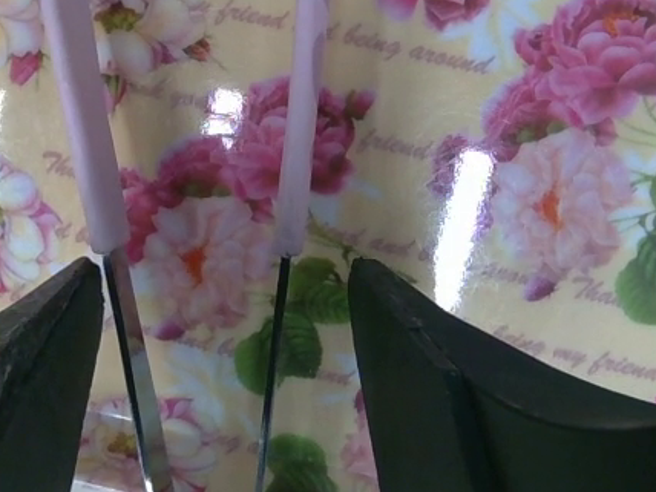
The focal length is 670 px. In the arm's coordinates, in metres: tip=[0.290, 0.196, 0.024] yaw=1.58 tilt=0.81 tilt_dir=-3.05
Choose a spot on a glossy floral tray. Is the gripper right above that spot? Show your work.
Glossy floral tray: at (547, 190)
Spot straight below the gripper: (233, 265)
Error right in the picture ≈ 0.071 m
Error up in the picture ≈ 0.018 m
Picture right, in the arm's axes = (cos(yaw), sin(yaw)) = (cos(1.58), sin(1.58)) = (-0.009, 1.000)
Picture up, in the arm's axes = (-sin(yaw), cos(yaw)) = (-1.000, -0.009)
Move = error right * picture right + error up * picture up = 0.071 * (-0.009, 1.000) + 0.018 * (-1.000, -0.009) = (-0.019, 0.071) m
New position = tip + move = (0.290, 0.196) + (-0.019, 0.071) = (0.271, 0.267) m
Length of the move = sqrt((-0.019)^2 + 0.071^2) = 0.073 m
Lined up (within 0.02 m)? 0.073 >= 0.02, so no
